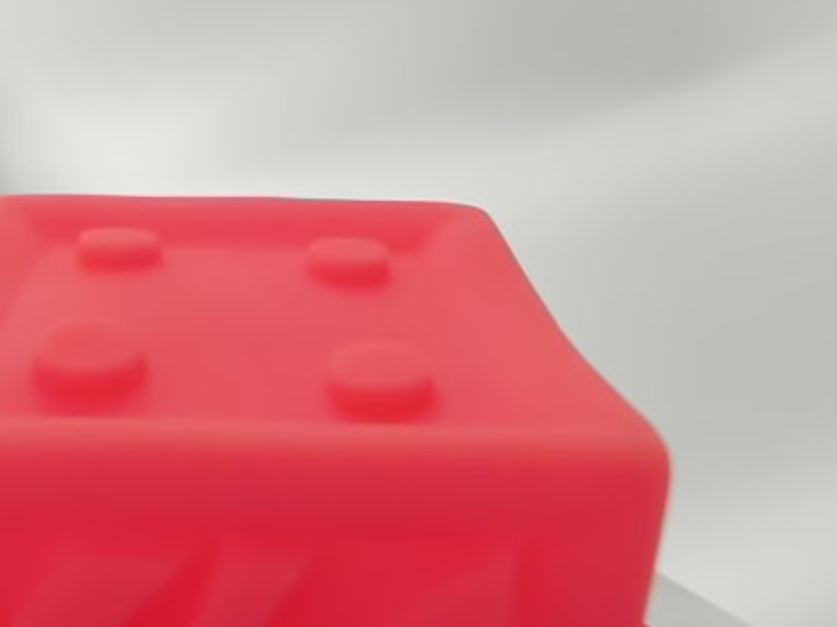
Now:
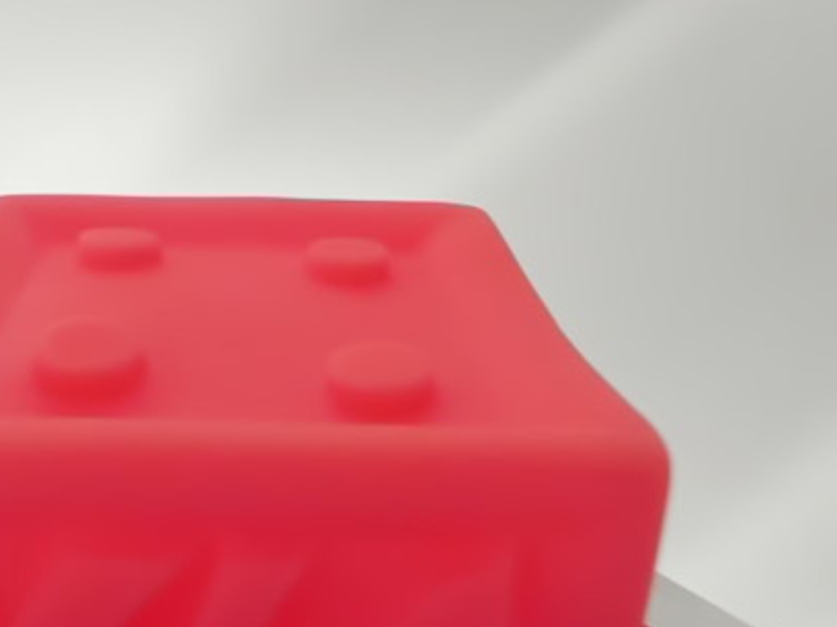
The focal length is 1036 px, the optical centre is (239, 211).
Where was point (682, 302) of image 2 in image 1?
[734, 353]
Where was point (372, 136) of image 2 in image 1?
[536, 117]
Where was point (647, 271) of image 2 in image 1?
[717, 316]
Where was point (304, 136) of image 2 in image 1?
[478, 96]
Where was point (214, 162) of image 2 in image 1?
[390, 92]
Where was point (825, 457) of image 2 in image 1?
[796, 527]
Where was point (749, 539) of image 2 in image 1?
[707, 580]
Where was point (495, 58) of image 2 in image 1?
[667, 85]
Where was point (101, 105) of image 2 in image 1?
[312, 5]
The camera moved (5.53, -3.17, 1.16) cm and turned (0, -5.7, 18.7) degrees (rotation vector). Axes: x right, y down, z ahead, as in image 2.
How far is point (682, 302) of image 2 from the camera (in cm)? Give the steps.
Match in image 1: (734, 353)
Lens distortion: small
With the camera's turn undone = (734, 353) rotated by (0, 5.7, -18.7) degrees = (887, 168)
Shift in x = 887 - 682 = 205 px
Pixels from centre = 887 - 239 = 648 px
Depth = (focal length * move right - pixels from centre * move ahead) / shift = (1036 * 5.53 - 648 * 1.16) / 205 = (5729.08 - 751.68) / 205 = 4977.4 / 205 = 24.3 cm
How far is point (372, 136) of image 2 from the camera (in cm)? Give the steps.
Match in image 1: (536, 117)
Lens distortion: small
With the camera's turn undone = (536, 117) rotated by (0, 5.7, -18.7) degrees = (601, 4)
Shift in x = 601 - 372 = 229 px
Pixels from centre = 601 - 239 = 362 px
Depth = (focal length * move right - pixels from centre * move ahead) / shift = (1036 * 5.53 - 362 * 1.16) / 229 = (5729.08 - 419.92) / 229 = 5309.16 / 229 = 23.2 cm
